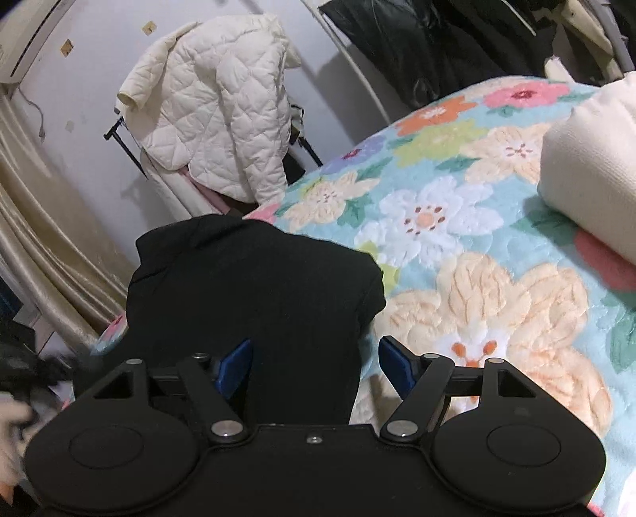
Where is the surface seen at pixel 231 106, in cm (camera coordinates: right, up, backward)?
(-21.7, 43.6, -65.5)

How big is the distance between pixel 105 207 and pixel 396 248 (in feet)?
4.989

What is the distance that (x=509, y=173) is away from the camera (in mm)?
242

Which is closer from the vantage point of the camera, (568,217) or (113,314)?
(568,217)

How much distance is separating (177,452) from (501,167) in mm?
343

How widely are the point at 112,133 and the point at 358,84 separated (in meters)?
0.954

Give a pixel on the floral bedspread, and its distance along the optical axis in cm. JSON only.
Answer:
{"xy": [457, 223], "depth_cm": 24.6}

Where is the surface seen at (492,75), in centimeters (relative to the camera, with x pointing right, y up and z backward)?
(49.9, 56.5, -58.3)

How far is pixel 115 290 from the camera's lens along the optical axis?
1.110m

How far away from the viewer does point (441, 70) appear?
0.660 meters

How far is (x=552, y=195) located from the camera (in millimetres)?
160

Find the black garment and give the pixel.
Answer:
(254, 286)

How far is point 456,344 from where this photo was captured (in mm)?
166

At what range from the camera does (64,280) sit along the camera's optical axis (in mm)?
882

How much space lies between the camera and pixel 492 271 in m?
0.189

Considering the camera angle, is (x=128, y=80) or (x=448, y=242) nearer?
(x=448, y=242)

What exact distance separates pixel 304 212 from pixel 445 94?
628 mm

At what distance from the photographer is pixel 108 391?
65mm

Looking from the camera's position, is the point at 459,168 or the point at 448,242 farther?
the point at 459,168
